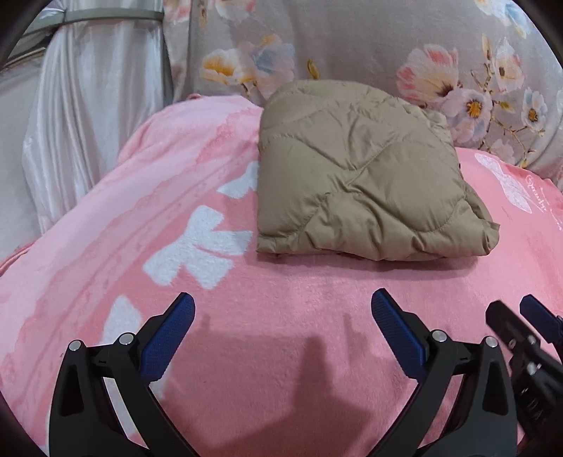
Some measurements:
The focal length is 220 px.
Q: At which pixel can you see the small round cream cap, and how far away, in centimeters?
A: I don't see the small round cream cap anywhere in the frame.
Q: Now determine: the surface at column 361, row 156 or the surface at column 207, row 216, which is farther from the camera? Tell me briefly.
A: The surface at column 207, row 216 is farther.
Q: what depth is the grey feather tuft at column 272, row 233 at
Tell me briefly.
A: I can't see the grey feather tuft here.
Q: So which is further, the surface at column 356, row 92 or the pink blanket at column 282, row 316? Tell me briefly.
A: The farther one is the surface at column 356, row 92.
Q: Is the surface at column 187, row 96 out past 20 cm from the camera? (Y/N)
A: Y
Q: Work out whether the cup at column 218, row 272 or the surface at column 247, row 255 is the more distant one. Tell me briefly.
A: I can't find the cup in this picture.
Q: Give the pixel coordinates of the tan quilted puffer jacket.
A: column 362, row 176
